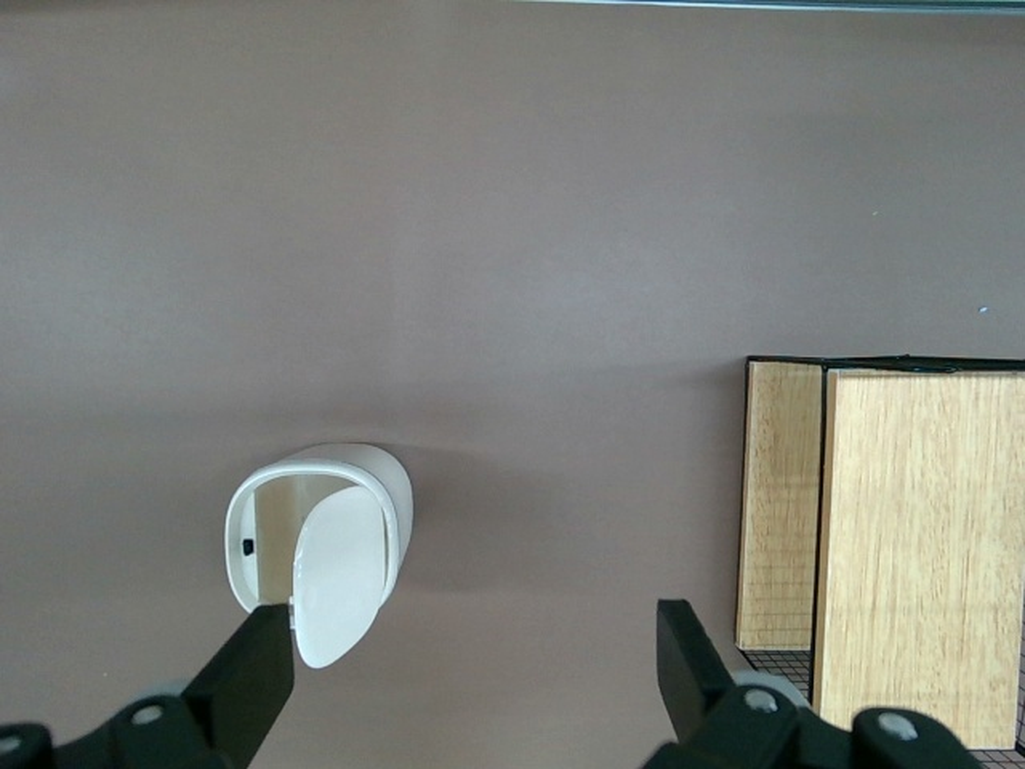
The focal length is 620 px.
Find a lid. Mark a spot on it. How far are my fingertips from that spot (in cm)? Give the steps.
Where the fingertips would meet: at (480, 597), depth ≈ 15.5 cm
Lid: at (332, 620), depth ≈ 41.1 cm
Ahead = object depth - fingertip depth = 41.1 - 15.5 = 25.6 cm
Right of the fingertips ≈ -11.6 cm
Down from the fingertips ≈ 10.4 cm
Straight-line distance = √(ahead² + right² + down²) = √(25.6² + (-11.6)² + 10.4²) = 30.0 cm
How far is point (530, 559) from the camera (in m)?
0.624
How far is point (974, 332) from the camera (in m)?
0.620
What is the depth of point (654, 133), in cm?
59.8
